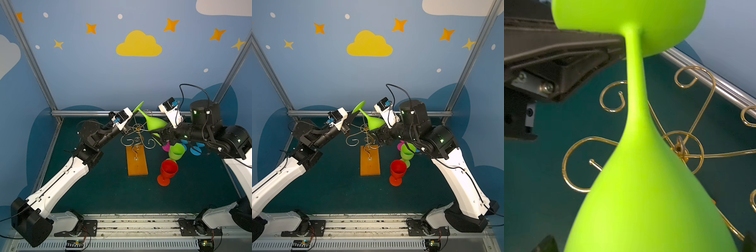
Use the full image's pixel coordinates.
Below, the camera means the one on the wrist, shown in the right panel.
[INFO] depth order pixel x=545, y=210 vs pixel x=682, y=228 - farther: pixel x=545, y=210
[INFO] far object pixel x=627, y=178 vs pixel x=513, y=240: pixel x=513, y=240
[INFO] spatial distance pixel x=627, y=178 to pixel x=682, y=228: 2 cm
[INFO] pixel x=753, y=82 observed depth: 59 cm
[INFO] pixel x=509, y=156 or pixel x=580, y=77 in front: pixel x=580, y=77
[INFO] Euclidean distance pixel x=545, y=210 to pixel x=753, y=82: 64 cm
